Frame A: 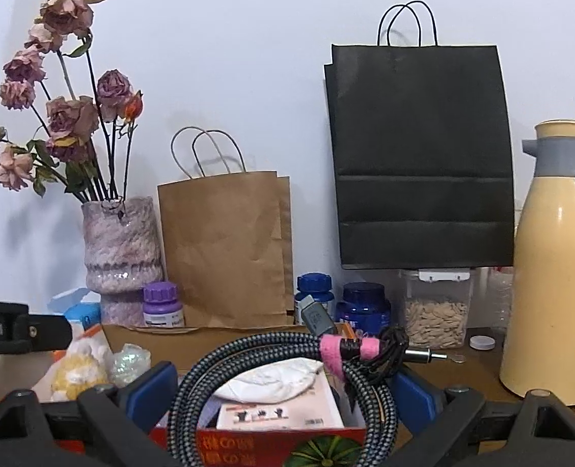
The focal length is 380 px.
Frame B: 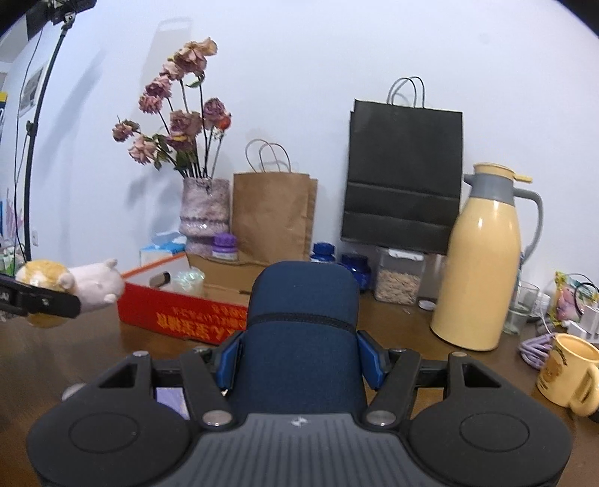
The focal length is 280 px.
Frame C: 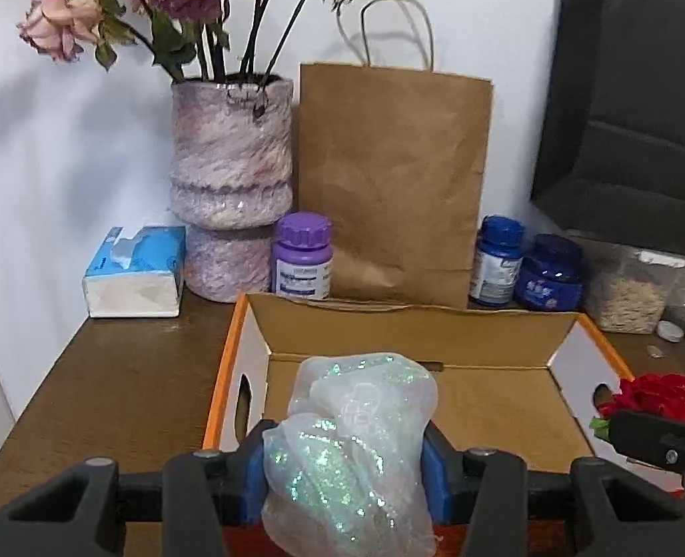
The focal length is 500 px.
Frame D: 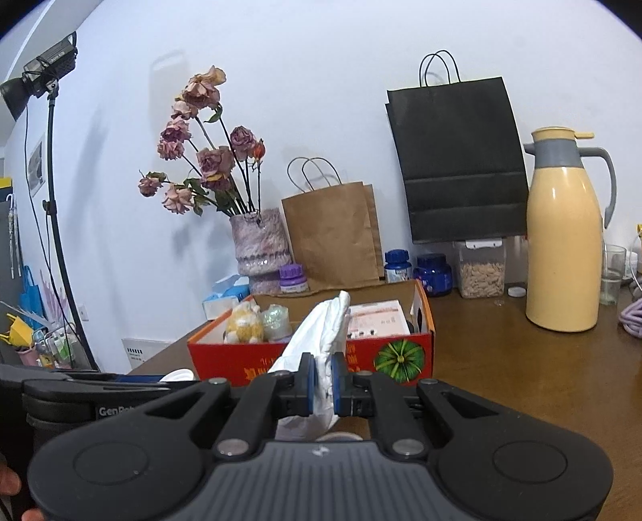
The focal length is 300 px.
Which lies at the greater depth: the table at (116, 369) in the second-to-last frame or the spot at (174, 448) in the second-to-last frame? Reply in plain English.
The table at (116, 369) in the second-to-last frame is the more distant one.
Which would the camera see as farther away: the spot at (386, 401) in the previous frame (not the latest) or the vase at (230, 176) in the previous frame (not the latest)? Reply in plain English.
The vase at (230, 176) in the previous frame (not the latest) sits farther back.
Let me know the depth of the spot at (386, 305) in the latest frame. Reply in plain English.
The depth is 45.4 cm.
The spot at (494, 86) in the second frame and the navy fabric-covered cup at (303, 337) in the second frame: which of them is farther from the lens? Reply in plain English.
I'd go with the spot at (494, 86) in the second frame.
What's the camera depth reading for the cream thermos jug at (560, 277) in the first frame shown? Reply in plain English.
Depth: 31.0 cm.
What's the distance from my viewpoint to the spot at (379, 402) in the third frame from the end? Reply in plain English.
Roughly 6.2 cm from the viewpoint.
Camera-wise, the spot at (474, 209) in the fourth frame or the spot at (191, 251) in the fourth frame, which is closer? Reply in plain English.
The spot at (474, 209) in the fourth frame is the nearer one.
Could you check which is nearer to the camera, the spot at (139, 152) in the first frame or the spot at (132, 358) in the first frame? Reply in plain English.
The spot at (132, 358) in the first frame is closer.
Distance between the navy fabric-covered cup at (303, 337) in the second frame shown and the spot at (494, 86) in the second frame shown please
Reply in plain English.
Around 84.4 cm, point to point.
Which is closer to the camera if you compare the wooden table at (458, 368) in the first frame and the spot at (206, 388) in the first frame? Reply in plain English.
Going with the spot at (206, 388) in the first frame.
